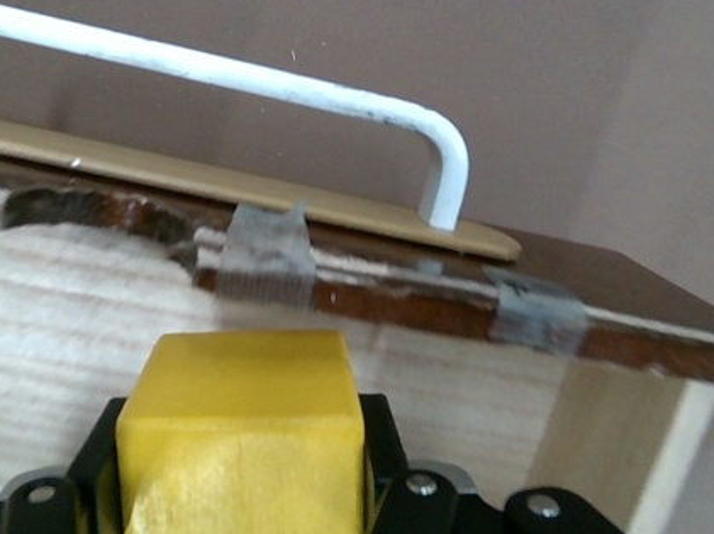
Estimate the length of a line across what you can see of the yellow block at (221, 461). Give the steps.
Physical size: about 4.9 cm
Edges: (117, 461), (363, 461)
Size in pixels = 363 - 117 = 246 px
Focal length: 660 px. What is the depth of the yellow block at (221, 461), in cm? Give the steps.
Distance from the camera = focal length * physical size / size in pixels = 660 * 4.9 / 246 = 13.1 cm
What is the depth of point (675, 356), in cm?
13.8
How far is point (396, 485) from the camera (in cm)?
11.5
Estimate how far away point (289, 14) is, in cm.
29.4
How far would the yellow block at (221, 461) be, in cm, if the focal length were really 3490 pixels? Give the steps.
Distance from the camera = focal length * physical size / size in pixels = 3490 * 4.9 / 246 = 69.5 cm
